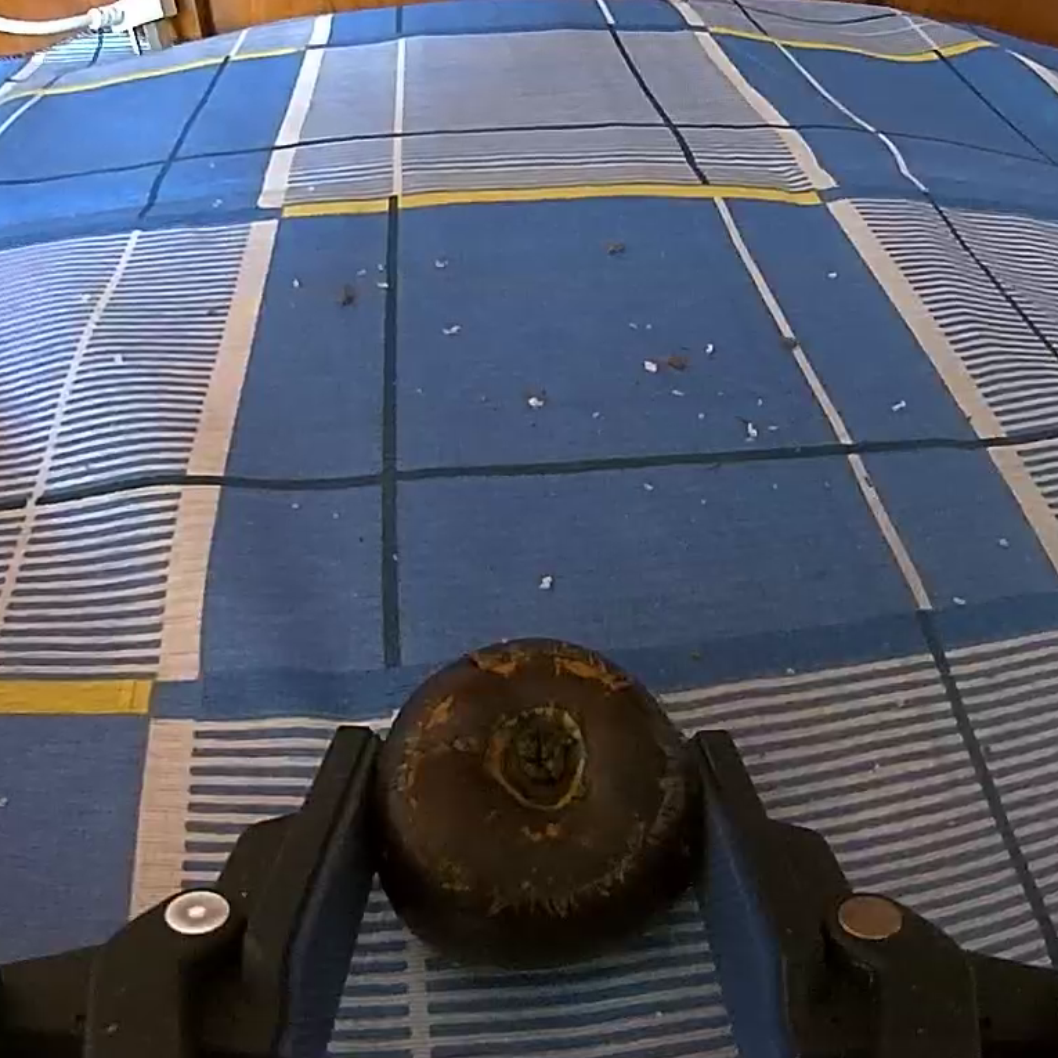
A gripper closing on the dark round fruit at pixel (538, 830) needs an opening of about forty millimetres.
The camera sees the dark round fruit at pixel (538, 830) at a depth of ninety-five millimetres.
